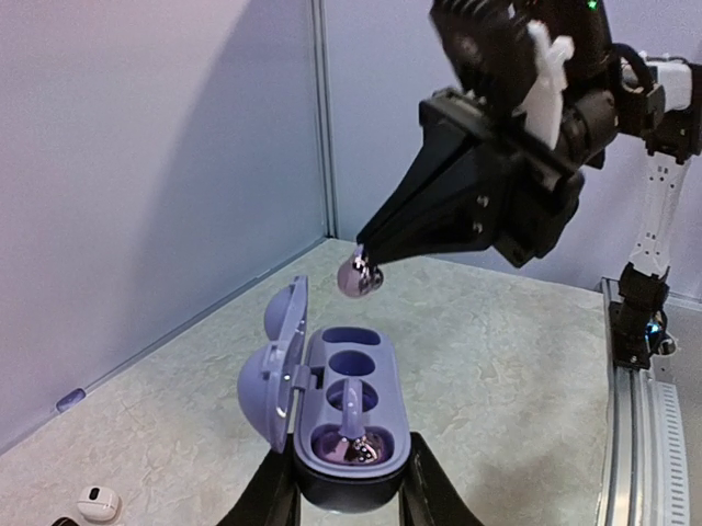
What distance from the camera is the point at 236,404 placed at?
0.48 meters

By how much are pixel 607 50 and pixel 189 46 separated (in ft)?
2.14

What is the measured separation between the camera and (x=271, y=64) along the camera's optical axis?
2.476 ft

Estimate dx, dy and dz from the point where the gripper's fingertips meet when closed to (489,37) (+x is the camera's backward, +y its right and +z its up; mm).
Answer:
(-20, 51, 132)

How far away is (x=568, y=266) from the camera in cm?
76.5

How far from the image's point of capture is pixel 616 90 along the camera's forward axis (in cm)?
19.8

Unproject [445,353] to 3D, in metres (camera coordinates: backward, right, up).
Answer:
(-0.563, 0.154, -0.152)

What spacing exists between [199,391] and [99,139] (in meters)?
0.42

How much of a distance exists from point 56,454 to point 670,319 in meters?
1.10

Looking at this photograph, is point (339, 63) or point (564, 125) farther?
point (339, 63)

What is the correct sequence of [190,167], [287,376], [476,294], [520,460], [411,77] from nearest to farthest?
[287,376] < [520,460] < [190,167] < [476,294] < [411,77]

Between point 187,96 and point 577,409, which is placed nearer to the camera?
point 577,409

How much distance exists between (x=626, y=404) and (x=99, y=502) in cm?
69.7

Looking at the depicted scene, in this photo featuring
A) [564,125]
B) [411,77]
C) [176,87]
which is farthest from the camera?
[411,77]

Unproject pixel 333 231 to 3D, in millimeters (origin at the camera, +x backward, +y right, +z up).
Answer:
(-1082, -41, 73)

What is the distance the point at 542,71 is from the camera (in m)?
0.13

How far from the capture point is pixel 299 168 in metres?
0.92

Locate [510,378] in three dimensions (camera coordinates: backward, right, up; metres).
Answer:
(-0.494, 0.239, -0.179)

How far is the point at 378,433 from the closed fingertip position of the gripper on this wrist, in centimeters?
1.8

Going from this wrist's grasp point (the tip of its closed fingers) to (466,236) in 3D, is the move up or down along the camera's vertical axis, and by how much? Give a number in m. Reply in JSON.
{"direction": "up", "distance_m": 0.064}

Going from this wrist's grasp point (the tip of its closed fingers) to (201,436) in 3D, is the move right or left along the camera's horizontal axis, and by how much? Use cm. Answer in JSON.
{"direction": "left", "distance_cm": 19.4}

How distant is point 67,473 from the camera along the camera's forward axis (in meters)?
0.34

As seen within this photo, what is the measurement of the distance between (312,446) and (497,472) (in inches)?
15.50

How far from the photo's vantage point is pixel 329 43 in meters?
0.86

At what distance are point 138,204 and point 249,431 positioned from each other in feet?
1.34

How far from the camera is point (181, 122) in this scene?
602 mm

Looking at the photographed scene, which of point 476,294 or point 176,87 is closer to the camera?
point 176,87
